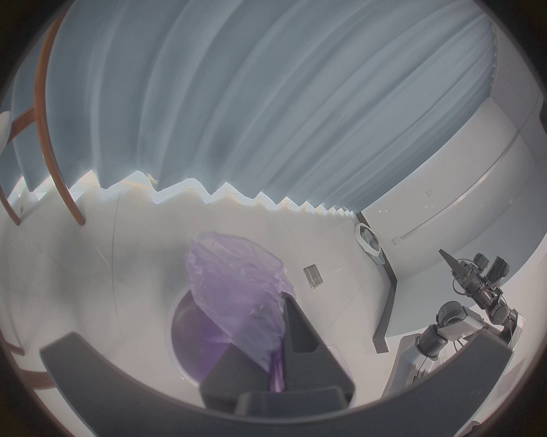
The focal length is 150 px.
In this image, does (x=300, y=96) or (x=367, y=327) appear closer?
(x=300, y=96)

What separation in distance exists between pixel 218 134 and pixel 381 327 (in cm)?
158.0

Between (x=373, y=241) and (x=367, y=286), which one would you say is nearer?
(x=367, y=286)

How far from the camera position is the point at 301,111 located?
0.450 metres

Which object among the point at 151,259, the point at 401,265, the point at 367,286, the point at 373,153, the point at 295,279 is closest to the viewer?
the point at 151,259

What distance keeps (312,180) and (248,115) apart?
0.587m

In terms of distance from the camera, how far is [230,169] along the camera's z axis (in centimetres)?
58.3

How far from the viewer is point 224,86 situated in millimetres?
320

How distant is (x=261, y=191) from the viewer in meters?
0.836

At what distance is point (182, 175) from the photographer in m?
0.522

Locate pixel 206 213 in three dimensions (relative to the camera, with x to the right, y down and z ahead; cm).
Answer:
(-28.2, -2.4, 59.0)

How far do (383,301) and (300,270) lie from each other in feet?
3.854

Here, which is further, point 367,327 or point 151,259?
point 367,327

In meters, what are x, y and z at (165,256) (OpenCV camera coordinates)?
(-0.348, 0.120, 0.404)

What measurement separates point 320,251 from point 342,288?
0.294 m

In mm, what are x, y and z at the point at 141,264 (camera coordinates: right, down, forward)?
(-397, 137, 342)

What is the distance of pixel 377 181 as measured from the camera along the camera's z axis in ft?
3.815

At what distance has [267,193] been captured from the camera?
2.744ft

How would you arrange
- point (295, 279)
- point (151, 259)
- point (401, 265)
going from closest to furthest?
point (151, 259), point (295, 279), point (401, 265)

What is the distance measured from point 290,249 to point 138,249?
0.667 m

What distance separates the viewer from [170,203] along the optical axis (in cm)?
50.9

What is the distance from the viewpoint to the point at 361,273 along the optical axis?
1146mm

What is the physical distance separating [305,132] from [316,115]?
74mm
